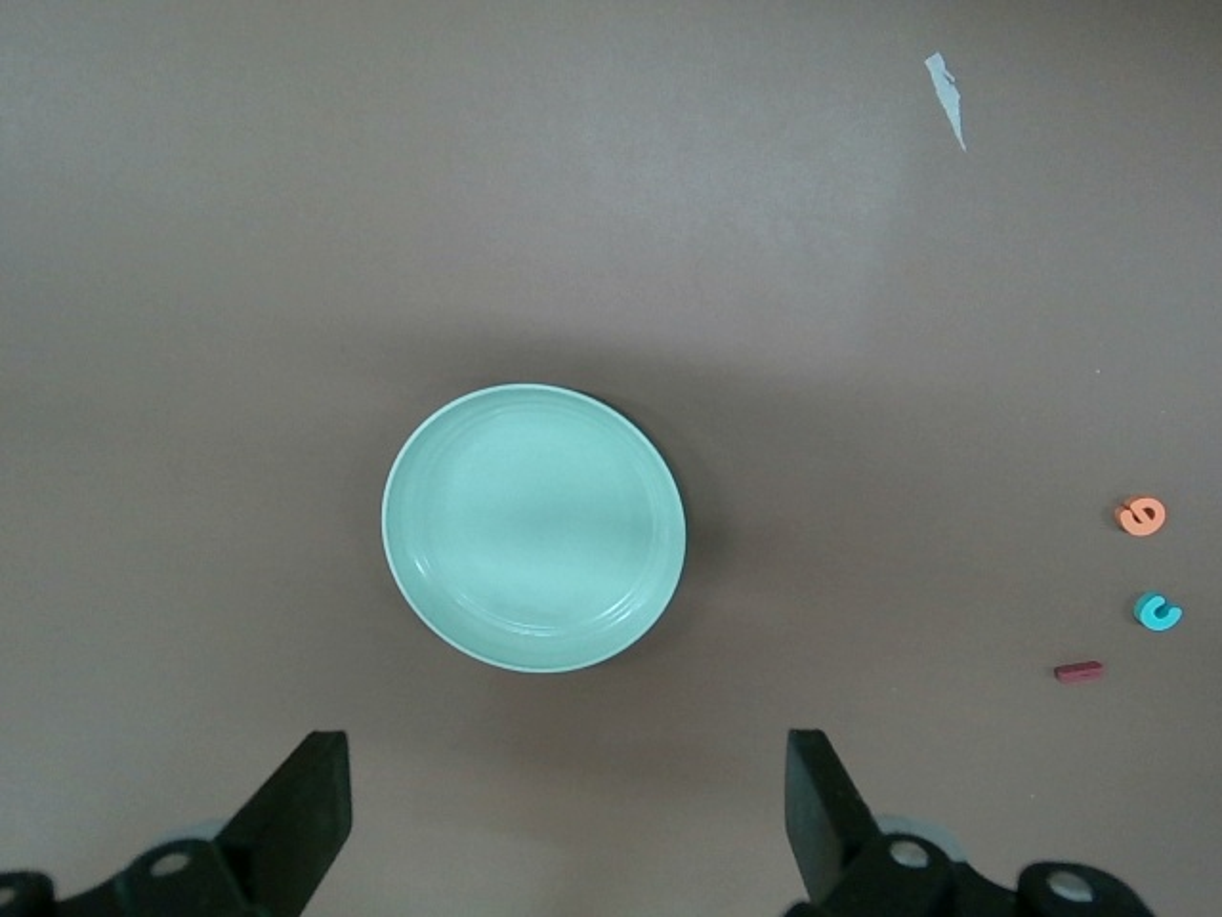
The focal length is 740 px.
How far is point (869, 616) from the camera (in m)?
0.499
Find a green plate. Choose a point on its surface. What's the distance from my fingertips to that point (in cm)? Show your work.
Where the fingertips would meet: pixel (570, 746), depth ≈ 16.4 cm
Green plate: pixel (537, 535), depth ≈ 49.3 cm
Ahead = object depth − fingertip depth = 49.3 − 16.4 = 32.9 cm
Right of the fingertips ≈ -4.2 cm
Down from the fingertips ≈ -1.6 cm
Total distance = √(ahead² + right² + down²) = √(32.9² + (-4.2)² + (-1.6)²) = 33.2 cm
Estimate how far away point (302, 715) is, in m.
0.552
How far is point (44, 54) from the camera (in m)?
0.443
